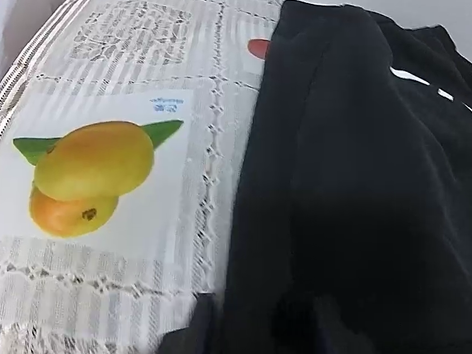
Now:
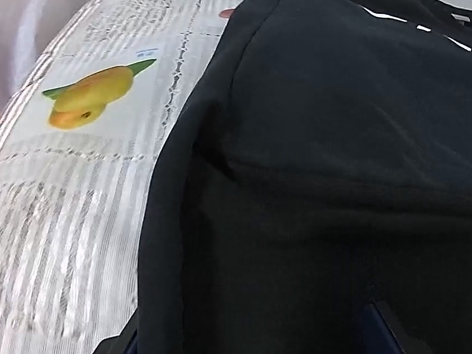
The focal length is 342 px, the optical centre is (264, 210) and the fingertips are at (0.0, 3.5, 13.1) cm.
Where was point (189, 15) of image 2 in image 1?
[211, 41]
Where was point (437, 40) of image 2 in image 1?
[461, 114]
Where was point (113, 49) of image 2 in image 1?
[112, 79]
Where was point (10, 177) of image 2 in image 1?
out of view
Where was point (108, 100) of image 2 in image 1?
[120, 189]
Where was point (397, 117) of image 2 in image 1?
[463, 249]
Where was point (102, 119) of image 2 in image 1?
[114, 223]
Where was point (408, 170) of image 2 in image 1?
[469, 319]
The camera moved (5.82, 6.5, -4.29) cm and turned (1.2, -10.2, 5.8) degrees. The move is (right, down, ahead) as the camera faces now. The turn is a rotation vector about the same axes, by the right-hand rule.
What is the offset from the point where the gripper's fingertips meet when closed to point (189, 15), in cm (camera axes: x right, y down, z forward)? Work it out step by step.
Match in image 1: (211, 41)
Lens distortion: too large to triangulate
Estimated depth: about 26.8 cm
Right of the camera: about -6.8 cm
Down from the camera: about -17.6 cm
Offset = (right, down, depth) - fingertips = (-6.8, -17.6, 26.8) - (0.0, 3.5, 13.1) = (-6.8, -21.1, 13.7) cm
If I closed now, would that point be between the fingertips? no
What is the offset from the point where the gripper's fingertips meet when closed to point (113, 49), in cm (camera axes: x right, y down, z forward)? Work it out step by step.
Match in image 1: (112, 79)
Lens distortion: too large to triangulate
Estimated depth: about 23.1 cm
Right of the camera: about -12.0 cm
Down from the camera: about -12.8 cm
Offset = (right, down, depth) - fingertips = (-12.0, -12.8, 23.1) - (0.0, 3.5, 13.1) = (-12.0, -16.3, 10.0) cm
If I closed now, would that point be between the fingertips? no
